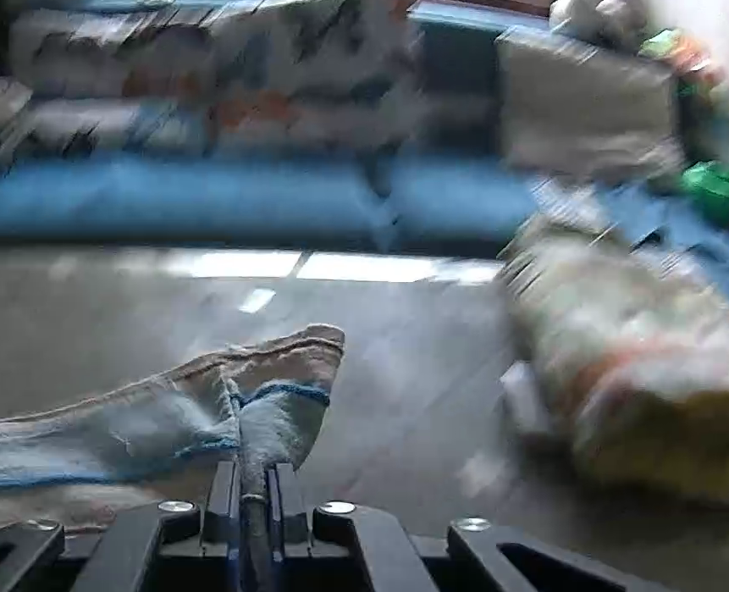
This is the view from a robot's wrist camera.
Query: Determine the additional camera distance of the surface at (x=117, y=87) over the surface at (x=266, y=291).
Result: 1.2 m.
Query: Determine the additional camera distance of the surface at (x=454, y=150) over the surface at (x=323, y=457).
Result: 1.5 m.
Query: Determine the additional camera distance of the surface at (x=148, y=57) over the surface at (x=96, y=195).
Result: 0.3 m.
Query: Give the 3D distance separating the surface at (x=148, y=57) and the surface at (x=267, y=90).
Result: Roughly 0.3 m in a straight line.
